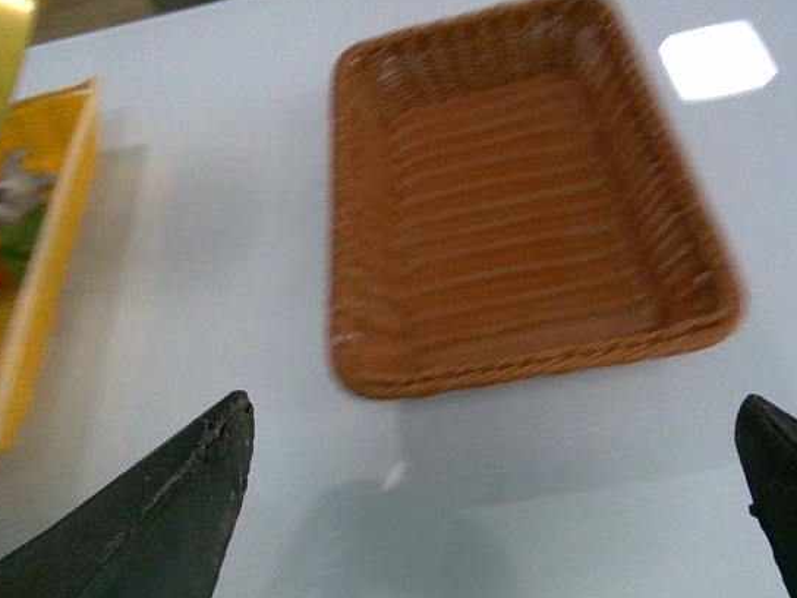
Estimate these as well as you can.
Query: After a 20 centimetres push forward along its pointing axis, is the end effector still shy of the basket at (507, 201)?
Result: Yes
Query: gripper has to go left to reach the basket?
Result: No
